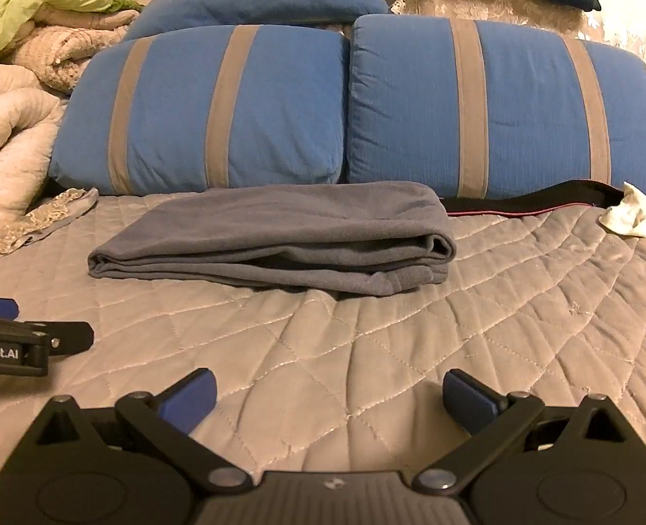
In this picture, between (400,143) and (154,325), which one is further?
(400,143)

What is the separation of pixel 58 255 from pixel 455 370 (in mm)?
419

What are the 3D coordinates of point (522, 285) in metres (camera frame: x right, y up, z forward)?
(0.150, -0.015, 0.240)

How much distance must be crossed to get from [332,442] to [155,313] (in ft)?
0.468

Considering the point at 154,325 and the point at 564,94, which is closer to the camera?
the point at 154,325

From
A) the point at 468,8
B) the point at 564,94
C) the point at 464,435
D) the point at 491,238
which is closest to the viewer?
the point at 464,435

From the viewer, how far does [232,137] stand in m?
0.526

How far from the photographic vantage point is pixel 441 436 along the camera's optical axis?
11.7 cm

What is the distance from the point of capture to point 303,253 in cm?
22.5

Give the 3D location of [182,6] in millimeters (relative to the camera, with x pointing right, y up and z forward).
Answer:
(-313, 577, 604)

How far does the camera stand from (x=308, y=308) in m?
0.209

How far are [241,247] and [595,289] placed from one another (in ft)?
0.898

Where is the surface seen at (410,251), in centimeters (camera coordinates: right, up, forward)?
(5.3, 0.7, 21.5)

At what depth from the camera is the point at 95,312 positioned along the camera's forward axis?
0.207 metres

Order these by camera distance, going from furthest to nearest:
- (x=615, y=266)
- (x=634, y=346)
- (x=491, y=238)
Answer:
(x=491, y=238) → (x=615, y=266) → (x=634, y=346)

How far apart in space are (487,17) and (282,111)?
459 mm

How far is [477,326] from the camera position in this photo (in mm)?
189

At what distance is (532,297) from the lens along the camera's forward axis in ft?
0.726

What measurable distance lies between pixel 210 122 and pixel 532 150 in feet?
1.627

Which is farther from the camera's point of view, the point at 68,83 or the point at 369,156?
the point at 68,83

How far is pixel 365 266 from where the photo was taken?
8.92 inches

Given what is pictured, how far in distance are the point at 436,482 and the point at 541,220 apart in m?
0.435

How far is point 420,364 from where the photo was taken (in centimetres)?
16.0
